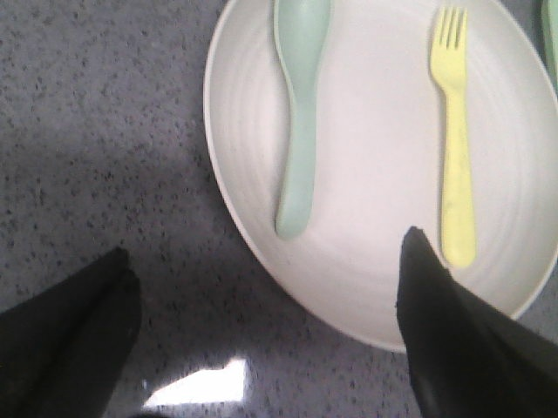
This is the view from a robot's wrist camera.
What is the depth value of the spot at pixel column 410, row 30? 294mm
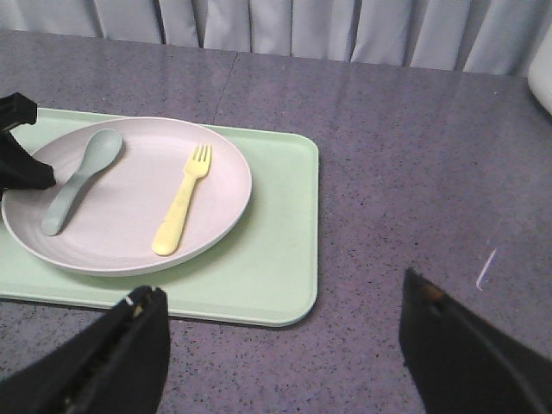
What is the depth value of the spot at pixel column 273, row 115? 575mm
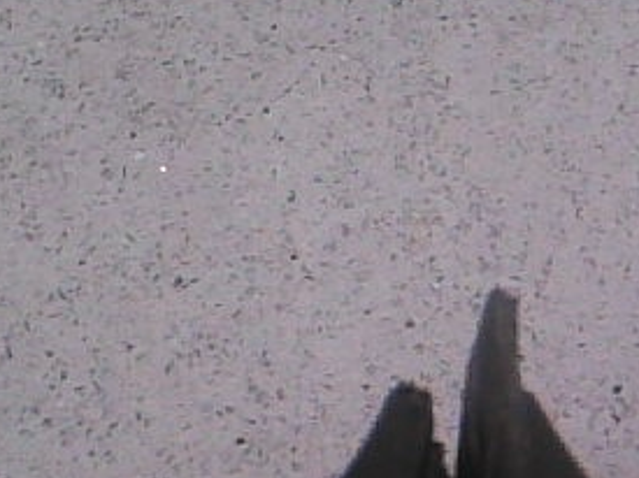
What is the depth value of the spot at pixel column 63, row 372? 326mm
